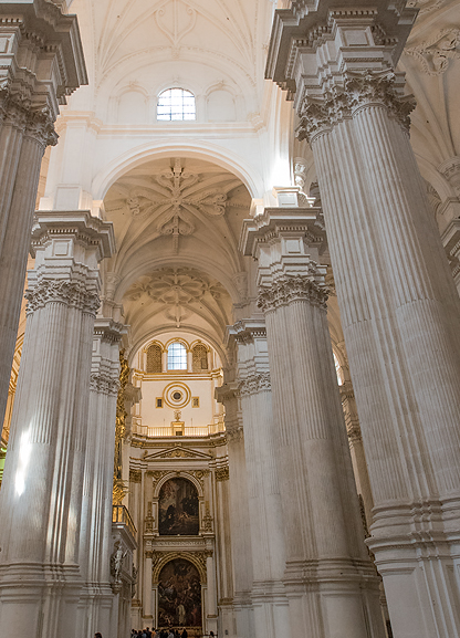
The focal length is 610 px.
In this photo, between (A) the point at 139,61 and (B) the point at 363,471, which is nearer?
(A) the point at 139,61

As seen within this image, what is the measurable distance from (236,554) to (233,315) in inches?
354

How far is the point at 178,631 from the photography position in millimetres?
31846

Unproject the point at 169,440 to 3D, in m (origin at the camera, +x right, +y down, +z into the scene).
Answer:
(-3.64, 7.10, 36.10)

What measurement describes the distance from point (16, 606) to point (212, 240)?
15715 mm

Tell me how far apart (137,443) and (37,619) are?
83.1 ft

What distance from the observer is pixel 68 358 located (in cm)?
1336

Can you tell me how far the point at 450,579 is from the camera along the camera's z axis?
5886 millimetres

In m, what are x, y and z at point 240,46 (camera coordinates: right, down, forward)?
(0.29, -8.07, 17.56)

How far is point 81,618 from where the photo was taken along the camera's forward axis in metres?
15.0

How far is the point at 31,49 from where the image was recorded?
8.81 metres

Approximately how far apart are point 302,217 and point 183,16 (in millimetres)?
7792

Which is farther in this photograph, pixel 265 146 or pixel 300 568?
pixel 265 146

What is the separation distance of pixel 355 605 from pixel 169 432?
27201mm

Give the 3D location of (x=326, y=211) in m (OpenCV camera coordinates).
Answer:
(1.30, -1.48, 8.37)

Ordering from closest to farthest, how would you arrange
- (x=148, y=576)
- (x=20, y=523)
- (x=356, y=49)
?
1. (x=356, y=49)
2. (x=20, y=523)
3. (x=148, y=576)

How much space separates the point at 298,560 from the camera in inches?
450

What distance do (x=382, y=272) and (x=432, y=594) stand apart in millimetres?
3405

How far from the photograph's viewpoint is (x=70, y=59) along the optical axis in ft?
30.9

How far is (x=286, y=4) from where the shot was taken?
10328mm

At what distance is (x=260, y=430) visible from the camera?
1838 cm

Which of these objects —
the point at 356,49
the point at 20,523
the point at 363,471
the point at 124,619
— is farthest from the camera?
the point at 363,471

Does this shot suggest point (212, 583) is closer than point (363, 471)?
No
